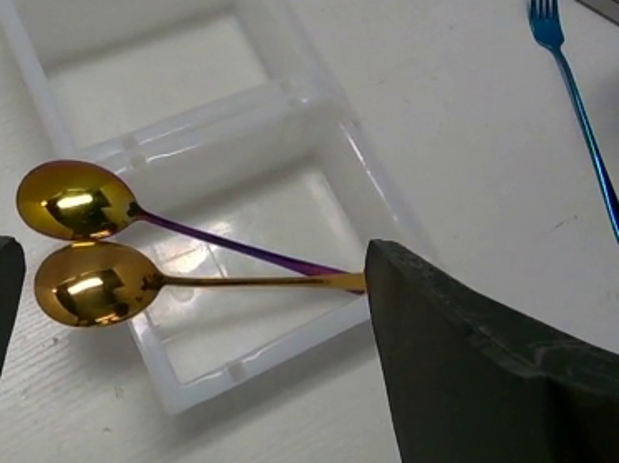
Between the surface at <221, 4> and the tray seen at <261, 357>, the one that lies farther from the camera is the surface at <221, 4>.
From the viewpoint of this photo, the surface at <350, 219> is 41.2 cm away.
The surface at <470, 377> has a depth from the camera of 9.5 cm.
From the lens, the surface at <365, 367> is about 39.1 cm away.
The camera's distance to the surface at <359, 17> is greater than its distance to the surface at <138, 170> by 15.8 cm.
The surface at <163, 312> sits 36.6 cm from the camera.
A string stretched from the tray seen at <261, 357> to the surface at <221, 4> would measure 25.4 cm.
